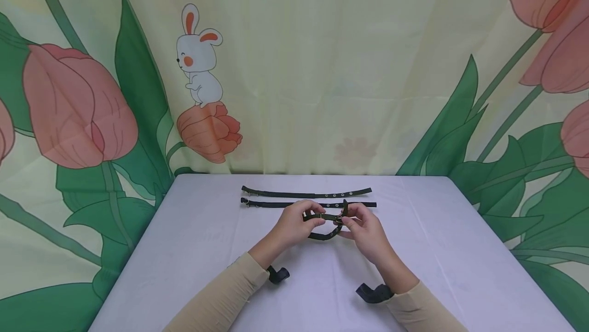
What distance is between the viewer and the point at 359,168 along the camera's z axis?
786 millimetres

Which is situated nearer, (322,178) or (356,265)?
(356,265)

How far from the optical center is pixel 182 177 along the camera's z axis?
76.0cm

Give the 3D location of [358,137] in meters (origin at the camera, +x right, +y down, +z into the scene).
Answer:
(0.211, -0.101, 0.684)

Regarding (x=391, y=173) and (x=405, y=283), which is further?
(x=391, y=173)

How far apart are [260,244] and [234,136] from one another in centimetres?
40.3

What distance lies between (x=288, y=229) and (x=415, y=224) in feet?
1.395

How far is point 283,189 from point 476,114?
0.612 m

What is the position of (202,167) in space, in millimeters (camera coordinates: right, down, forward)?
(-321, 4, 775)

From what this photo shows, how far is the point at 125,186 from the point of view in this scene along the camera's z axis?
0.557 metres

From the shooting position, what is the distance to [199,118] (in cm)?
59.7

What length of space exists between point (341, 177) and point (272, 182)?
25.4cm

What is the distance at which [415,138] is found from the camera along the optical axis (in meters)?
0.699

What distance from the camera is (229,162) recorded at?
799 mm

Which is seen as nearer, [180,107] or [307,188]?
[180,107]

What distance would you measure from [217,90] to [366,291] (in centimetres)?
64.0

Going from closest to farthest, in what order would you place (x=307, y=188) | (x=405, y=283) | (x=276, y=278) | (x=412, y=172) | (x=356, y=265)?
(x=405, y=283) → (x=276, y=278) → (x=356, y=265) → (x=307, y=188) → (x=412, y=172)

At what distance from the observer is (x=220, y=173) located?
2.603 ft

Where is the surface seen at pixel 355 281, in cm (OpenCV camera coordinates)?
(15.6, 31.0, 52.1)

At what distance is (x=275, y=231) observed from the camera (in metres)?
0.466

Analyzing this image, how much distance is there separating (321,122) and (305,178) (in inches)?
9.45

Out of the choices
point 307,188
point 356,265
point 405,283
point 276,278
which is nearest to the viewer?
point 405,283

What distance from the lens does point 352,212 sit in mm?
517
